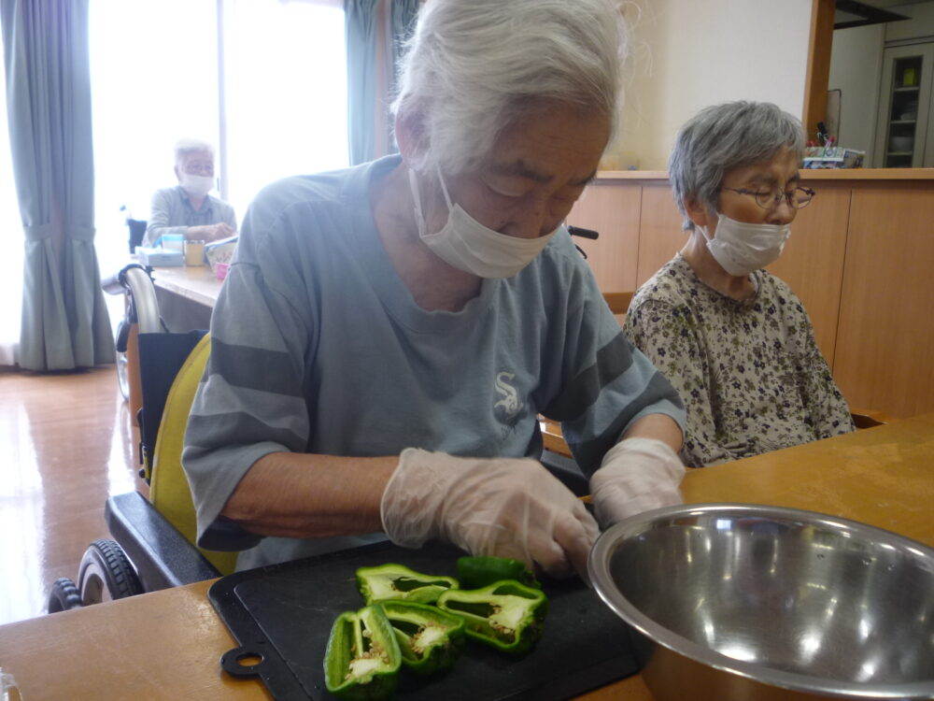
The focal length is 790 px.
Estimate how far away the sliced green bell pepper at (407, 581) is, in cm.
71.7
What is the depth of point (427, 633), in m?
0.611
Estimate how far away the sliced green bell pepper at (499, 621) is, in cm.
65.3
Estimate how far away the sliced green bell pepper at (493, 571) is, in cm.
71.3
